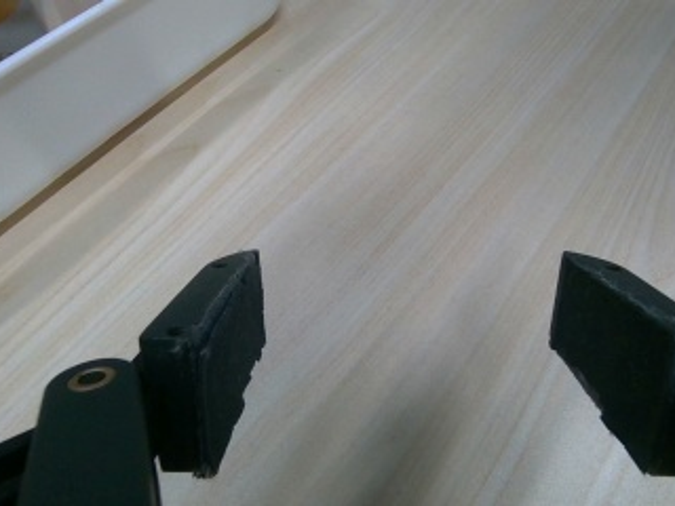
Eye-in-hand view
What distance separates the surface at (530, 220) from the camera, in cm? Its depth is about 16.3 cm.
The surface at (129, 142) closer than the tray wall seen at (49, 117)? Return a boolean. false
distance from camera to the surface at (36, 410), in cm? Somewhere near 14.1 cm.
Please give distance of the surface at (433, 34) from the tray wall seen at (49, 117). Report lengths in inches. 6.4 in or so.
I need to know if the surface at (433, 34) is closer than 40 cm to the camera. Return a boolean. true
